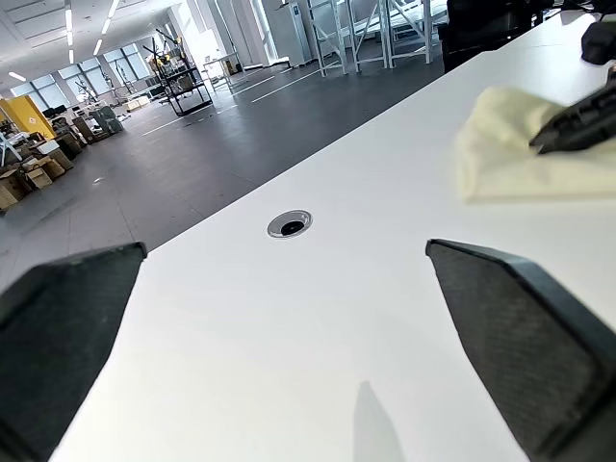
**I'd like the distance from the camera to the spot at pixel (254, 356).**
24.7 centimeters.

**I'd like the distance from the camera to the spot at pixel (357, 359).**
21.5 centimeters.

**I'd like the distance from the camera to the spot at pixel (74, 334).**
6.4 centimeters.

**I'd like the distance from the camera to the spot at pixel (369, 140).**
58.6 centimeters.

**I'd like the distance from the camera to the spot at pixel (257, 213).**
46.7 centimeters.

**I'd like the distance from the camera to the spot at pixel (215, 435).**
20.3 centimeters.

